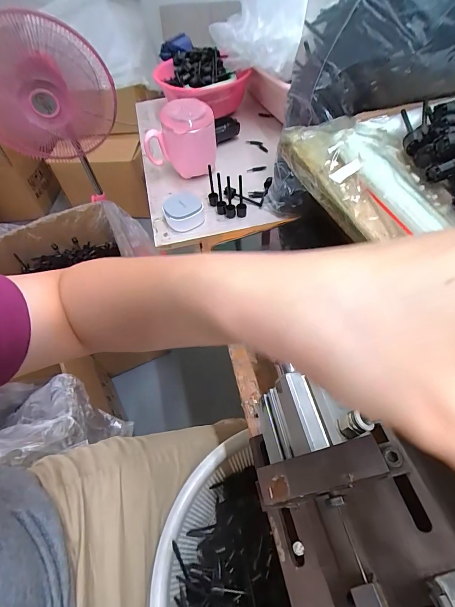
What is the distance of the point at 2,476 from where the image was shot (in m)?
0.377

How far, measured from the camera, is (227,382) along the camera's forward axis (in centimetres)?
106.1

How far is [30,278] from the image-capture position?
0.791 feet

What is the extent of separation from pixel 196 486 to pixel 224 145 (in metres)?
0.557

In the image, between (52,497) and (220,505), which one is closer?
(52,497)

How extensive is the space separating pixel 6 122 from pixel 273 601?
1.150 m

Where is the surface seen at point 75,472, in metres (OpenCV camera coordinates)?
(-0.188, 0.209, 0.395)

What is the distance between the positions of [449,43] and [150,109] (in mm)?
558

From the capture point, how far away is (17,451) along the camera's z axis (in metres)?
0.532

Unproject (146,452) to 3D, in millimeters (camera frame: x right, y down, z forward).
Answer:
(-113, 207, 446)

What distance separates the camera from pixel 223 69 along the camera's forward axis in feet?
1.947

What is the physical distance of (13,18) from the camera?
0.709 m

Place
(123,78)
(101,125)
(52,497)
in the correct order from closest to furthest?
1. (52,497)
2. (101,125)
3. (123,78)

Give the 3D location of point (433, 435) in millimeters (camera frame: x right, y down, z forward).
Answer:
(55, 35, 85)

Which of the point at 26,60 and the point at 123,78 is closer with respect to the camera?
the point at 26,60

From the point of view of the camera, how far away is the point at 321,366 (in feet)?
0.303

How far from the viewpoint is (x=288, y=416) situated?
21.8 cm

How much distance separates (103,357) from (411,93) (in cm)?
103.8

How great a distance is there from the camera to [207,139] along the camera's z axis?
0.485 m

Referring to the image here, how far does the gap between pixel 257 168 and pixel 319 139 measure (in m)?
0.256

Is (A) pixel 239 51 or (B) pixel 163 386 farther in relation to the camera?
(B) pixel 163 386

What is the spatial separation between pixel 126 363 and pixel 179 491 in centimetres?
73.9

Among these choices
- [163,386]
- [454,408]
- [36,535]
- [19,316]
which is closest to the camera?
[454,408]
